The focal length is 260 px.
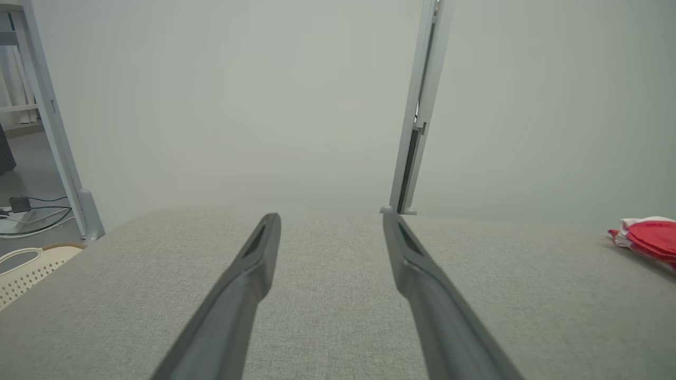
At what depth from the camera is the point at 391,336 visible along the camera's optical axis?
0.236m

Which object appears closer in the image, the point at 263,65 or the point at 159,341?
the point at 159,341

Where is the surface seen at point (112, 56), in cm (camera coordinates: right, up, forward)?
(-58.7, 37.2, 63.4)

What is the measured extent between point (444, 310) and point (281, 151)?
739 mm

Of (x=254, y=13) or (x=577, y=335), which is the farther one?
(x=254, y=13)

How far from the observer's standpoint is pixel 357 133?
0.742 metres

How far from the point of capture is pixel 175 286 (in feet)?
0.904

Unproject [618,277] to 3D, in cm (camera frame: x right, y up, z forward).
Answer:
(39.2, -10.9, 34.2)

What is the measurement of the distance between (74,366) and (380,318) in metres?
0.263

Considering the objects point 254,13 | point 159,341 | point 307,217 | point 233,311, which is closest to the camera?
point 233,311

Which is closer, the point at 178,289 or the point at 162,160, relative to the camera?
the point at 178,289

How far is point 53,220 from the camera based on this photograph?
94.6 centimetres

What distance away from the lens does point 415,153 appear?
30.20 inches

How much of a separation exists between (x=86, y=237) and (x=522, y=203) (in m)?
1.455

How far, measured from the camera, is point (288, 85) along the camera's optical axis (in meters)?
0.683

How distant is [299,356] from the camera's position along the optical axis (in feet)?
0.700

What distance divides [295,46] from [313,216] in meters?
0.463

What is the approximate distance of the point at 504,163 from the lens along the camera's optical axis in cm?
77.5

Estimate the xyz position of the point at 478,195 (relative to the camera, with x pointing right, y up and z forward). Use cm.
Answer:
(44.3, 1.8, 81.6)

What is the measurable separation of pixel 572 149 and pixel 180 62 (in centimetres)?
113.8

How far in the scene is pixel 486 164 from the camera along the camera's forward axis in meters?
0.776

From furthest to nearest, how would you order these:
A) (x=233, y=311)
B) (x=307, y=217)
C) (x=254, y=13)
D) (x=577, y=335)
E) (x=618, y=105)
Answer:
(x=618, y=105)
(x=254, y=13)
(x=307, y=217)
(x=577, y=335)
(x=233, y=311)

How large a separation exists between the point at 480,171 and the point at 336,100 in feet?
1.592
